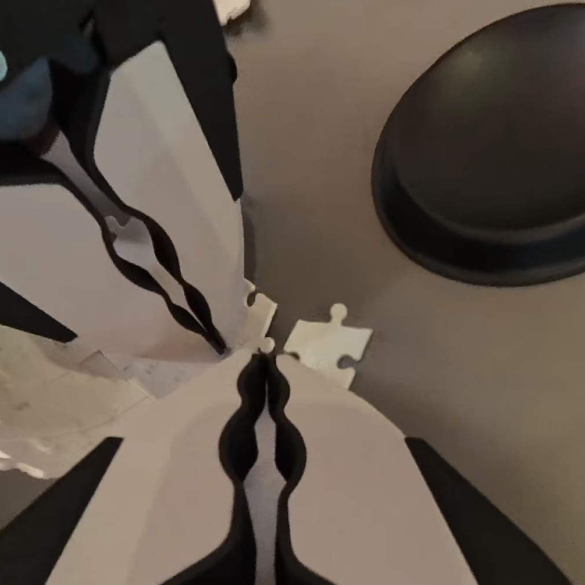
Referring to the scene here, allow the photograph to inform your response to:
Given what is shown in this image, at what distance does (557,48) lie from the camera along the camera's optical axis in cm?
15.7

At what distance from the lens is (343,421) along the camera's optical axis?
9.6cm

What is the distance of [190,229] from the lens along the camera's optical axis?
13.1 centimetres

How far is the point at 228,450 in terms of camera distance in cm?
8.8

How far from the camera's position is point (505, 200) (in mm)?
145

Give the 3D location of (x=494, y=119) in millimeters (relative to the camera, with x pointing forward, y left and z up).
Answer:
(156, -58, 46)

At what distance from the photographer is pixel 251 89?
8.66 inches

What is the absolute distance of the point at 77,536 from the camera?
64mm

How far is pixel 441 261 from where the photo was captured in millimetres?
154

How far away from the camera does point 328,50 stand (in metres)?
0.211
